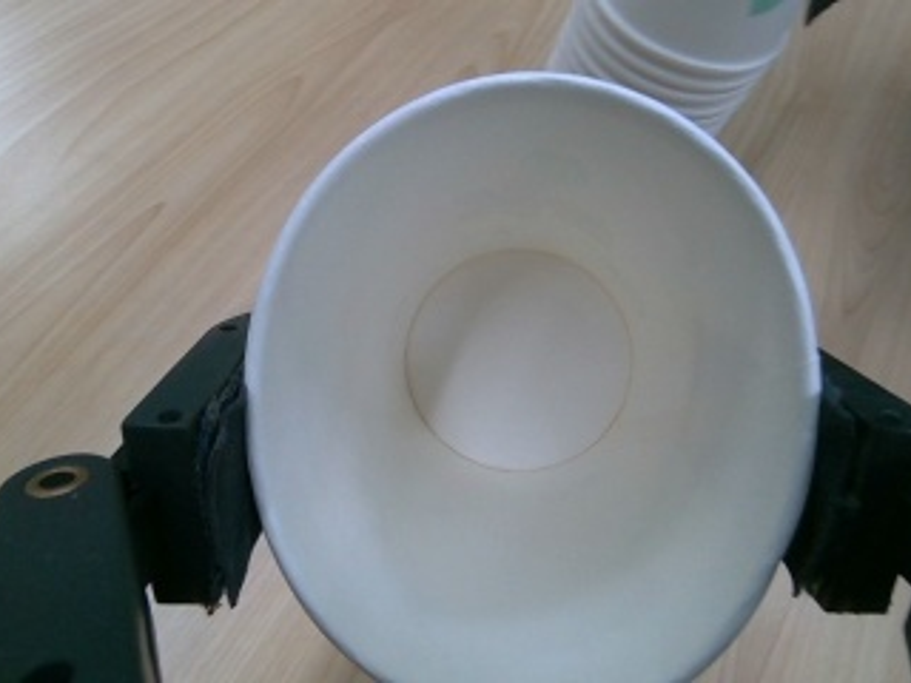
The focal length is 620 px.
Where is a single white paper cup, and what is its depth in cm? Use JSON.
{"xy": [525, 385], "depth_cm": 12.2}
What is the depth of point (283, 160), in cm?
27.9
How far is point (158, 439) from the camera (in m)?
0.067
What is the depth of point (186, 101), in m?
0.286
